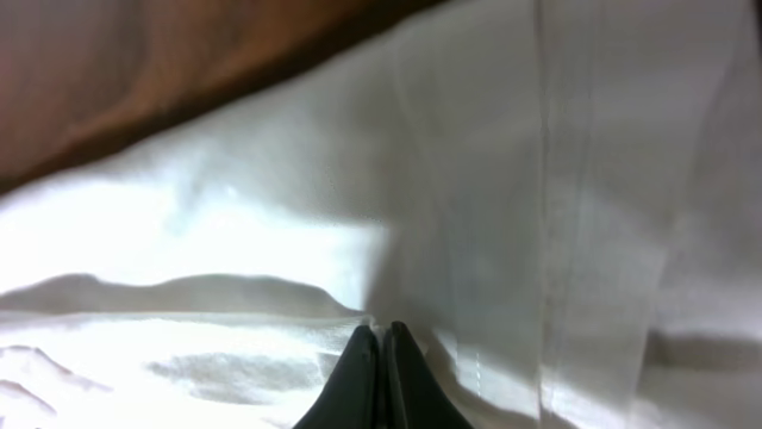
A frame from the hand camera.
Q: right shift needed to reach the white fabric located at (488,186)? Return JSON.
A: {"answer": true}
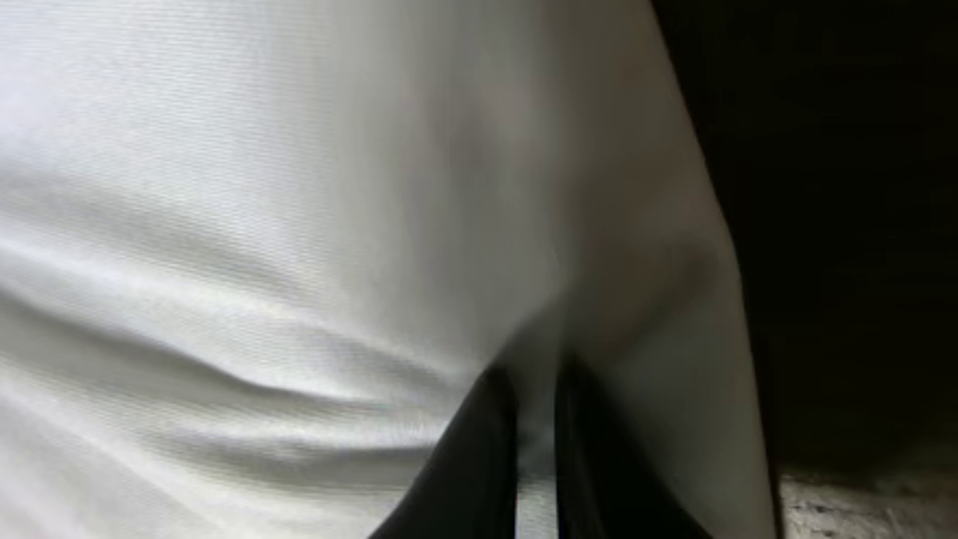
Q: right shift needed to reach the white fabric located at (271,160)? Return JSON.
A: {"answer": false}
